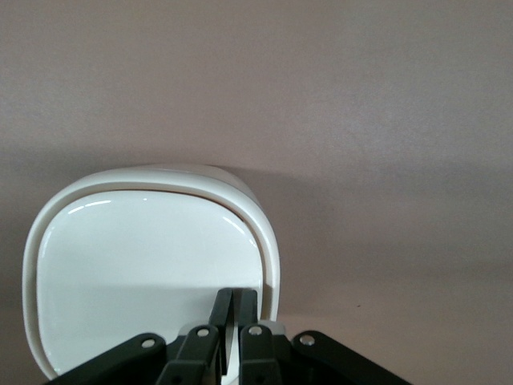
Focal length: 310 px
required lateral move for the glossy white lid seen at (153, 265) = left
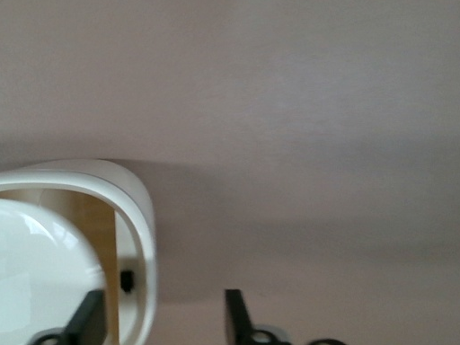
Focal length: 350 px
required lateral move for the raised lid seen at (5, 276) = left
